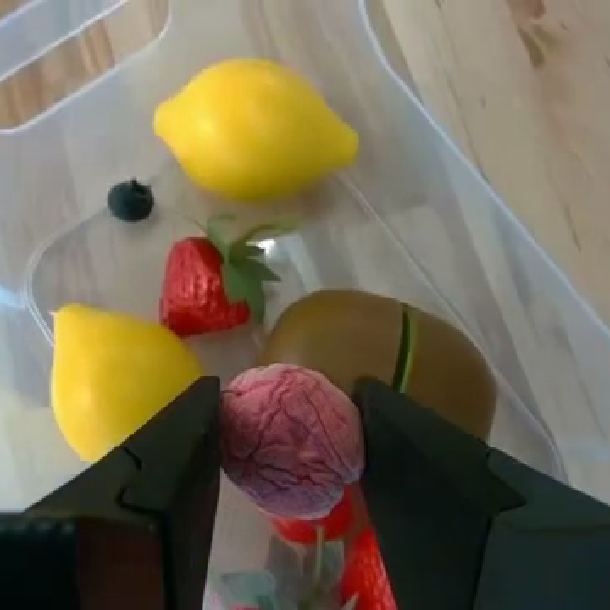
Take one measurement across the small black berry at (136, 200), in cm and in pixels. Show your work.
True span ≈ 1.5 cm
Endpoints: (109, 200), (153, 200)
Span in pixels = 153 - 109 = 44 px
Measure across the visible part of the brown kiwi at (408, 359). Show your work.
True span ≈ 6.1 cm
Endpoints: (282, 317), (494, 388)
Span in pixels = sqrt((494 - 282)^2 + (388 - 317)^2) = 224 px
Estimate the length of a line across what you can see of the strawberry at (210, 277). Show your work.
True span ≈ 2.9 cm
Endpoints: (166, 270), (261, 286)
Span in pixels = sqrt((261 - 166)^2 + (286 - 270)^2) = 96 px
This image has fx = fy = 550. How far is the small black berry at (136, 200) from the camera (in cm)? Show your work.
Distance from the camera = focal length * true span / span in pixels = 550 * 1.5 / 44 = 18.8 cm
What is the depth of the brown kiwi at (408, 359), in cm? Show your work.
Distance from the camera = focal length * true span / span in pixels = 550 * 6.1 / 224 = 15.0 cm
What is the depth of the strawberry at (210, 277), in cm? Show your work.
Distance from the camera = focal length * true span / span in pixels = 550 * 2.9 / 96 = 16.6 cm
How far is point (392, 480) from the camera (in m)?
0.084
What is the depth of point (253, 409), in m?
0.095
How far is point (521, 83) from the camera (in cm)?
19.7
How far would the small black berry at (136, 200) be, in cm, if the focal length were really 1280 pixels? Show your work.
Distance from the camera = focal length * true span / span in pixels = 1280 * 1.5 / 44 = 43.6 cm
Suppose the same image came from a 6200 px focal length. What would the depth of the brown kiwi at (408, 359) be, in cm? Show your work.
Distance from the camera = focal length * true span / span in pixels = 6200 * 6.1 / 224 = 168.8 cm
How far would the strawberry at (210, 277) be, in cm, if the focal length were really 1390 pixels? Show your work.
Distance from the camera = focal length * true span / span in pixels = 1390 * 2.9 / 96 = 42.0 cm
